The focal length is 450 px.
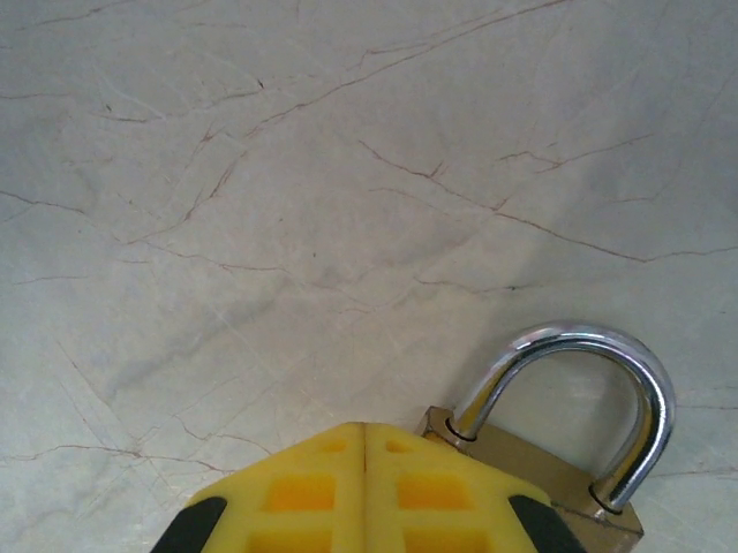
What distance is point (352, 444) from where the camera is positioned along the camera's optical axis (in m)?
0.080

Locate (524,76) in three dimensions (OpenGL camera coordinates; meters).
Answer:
(0.030, 0.038, -0.085)

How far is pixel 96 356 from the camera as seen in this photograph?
12.0cm

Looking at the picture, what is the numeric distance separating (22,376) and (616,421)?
154 millimetres

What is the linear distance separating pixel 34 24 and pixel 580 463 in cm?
15.8

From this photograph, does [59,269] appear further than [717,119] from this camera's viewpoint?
Yes

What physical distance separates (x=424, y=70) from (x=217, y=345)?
0.257 ft

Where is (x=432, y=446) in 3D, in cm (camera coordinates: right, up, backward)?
(1.2, -3.0, -7.9)

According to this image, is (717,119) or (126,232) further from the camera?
(126,232)

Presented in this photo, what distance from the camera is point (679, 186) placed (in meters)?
0.084

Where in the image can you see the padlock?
(554,490)

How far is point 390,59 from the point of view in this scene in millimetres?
88

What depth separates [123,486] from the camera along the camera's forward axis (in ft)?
0.425

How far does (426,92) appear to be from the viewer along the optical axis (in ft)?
0.291

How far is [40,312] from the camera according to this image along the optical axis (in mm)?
120

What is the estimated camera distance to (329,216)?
3.88 inches

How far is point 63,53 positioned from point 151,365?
7.6 cm
